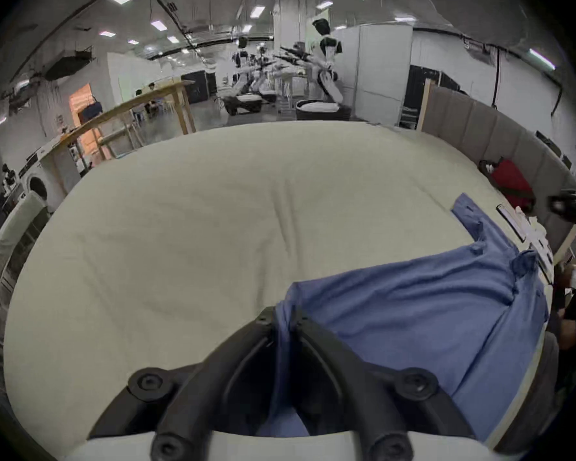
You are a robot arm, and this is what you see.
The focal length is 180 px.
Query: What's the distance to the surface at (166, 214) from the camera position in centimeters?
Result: Around 28.0cm
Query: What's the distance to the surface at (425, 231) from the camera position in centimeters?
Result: Around 26.2cm
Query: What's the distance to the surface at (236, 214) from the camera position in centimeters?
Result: Around 28.1cm
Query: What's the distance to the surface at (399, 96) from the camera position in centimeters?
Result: Around 181.8cm
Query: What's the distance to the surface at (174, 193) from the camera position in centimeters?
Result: Around 32.7cm
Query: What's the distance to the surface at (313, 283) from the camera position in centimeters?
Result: Around 16.4cm
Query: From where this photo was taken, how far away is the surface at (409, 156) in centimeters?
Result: Around 51.2cm
